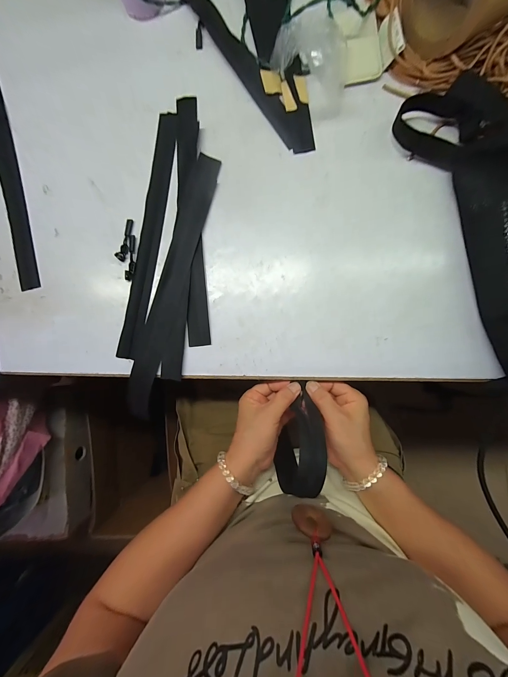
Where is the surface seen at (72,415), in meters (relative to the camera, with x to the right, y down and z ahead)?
(-0.492, 0.208, 0.699)

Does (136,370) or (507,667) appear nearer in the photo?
(507,667)

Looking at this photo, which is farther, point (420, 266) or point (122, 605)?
point (420, 266)

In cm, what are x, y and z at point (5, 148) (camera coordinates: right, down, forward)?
(-37.4, -28.6, 38.8)

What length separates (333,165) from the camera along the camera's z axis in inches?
13.53

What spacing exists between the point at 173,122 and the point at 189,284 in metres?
0.240

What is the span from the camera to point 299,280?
341 millimetres

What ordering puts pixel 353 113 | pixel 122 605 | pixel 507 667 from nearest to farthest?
pixel 507 667
pixel 122 605
pixel 353 113

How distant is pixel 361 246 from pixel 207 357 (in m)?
0.252

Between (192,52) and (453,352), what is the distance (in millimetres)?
553

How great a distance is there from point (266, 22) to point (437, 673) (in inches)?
26.52

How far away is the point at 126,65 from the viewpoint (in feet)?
1.271

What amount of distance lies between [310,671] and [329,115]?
537mm

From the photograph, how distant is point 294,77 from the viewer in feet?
1.145

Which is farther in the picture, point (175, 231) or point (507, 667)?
point (175, 231)

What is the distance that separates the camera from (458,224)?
1.075ft

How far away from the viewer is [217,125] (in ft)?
1.185

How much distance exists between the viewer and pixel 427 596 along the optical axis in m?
0.179

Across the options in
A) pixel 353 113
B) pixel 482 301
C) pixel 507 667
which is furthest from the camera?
pixel 353 113

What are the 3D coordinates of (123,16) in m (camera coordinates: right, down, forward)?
(-0.196, -0.484, 0.388)

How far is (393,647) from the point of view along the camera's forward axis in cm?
15.5

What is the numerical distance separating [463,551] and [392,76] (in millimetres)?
577

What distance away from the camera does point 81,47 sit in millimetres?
392
